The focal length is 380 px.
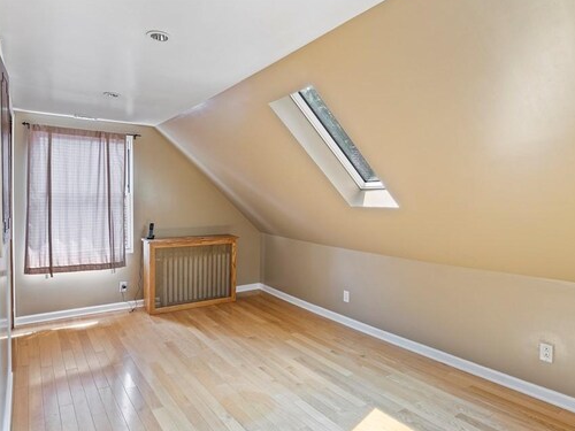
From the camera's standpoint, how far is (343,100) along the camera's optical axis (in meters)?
2.28

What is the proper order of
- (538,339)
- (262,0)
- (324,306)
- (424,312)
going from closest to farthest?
(262,0), (538,339), (424,312), (324,306)

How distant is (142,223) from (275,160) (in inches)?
82.1

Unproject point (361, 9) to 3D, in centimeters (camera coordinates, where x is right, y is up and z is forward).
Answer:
(32, 89, 169)

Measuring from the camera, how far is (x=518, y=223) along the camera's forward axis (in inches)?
91.3

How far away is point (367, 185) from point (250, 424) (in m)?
1.97

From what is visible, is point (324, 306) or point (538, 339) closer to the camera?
point (538, 339)

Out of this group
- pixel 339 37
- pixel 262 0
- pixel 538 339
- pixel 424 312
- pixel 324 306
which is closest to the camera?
pixel 262 0

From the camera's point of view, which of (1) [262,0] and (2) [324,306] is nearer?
(1) [262,0]

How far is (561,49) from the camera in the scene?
1448 mm

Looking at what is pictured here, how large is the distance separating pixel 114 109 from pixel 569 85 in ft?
11.3

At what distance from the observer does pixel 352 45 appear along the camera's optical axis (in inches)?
75.5

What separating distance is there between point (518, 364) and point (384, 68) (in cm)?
230

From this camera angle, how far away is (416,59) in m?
1.78

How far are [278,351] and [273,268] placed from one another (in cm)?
197

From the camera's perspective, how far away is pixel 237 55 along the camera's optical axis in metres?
2.17

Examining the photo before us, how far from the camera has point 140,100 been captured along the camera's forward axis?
126 inches

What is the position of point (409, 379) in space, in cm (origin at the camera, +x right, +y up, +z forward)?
(90, -122, 288)

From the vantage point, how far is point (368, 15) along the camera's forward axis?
5.64 ft

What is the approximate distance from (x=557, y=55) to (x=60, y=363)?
3658 millimetres

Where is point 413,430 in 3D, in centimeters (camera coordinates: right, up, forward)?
(73, -125, 227)

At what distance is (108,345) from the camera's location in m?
3.38

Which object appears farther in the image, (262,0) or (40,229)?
(40,229)
